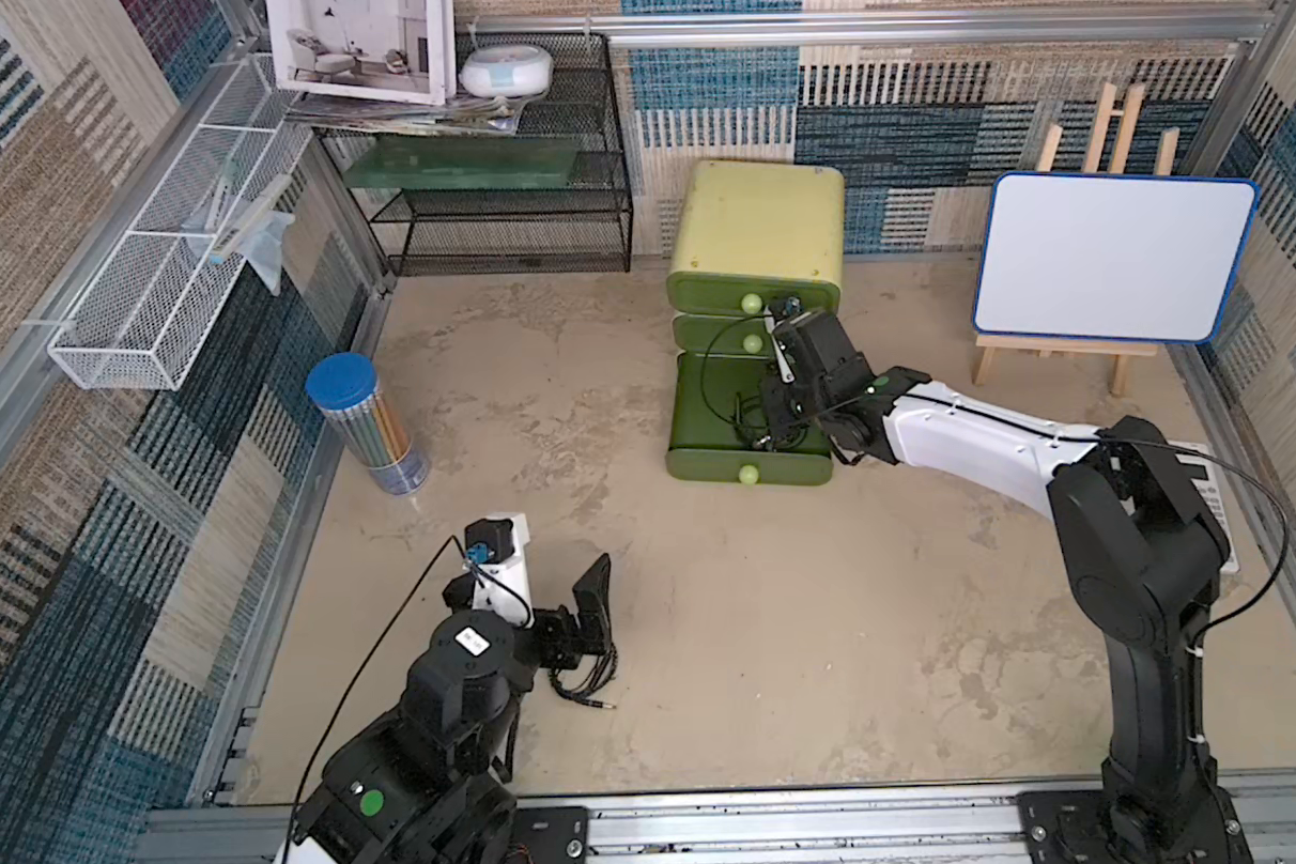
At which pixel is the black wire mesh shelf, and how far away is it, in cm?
(520, 182), 95.8 cm
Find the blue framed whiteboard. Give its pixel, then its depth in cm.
(1047, 250), 98.0 cm
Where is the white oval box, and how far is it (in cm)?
(509, 68), 87.7 cm
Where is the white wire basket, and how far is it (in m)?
(142, 325), 0.713 m
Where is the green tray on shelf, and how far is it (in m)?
(492, 163), 1.004 m
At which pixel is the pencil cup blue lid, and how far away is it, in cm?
(345, 387), 84.9 cm
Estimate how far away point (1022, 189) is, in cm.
95.2
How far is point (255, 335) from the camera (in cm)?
96.3
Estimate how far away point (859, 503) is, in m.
0.991
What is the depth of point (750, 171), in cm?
101.6
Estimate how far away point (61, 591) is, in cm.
68.3
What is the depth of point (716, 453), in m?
0.961
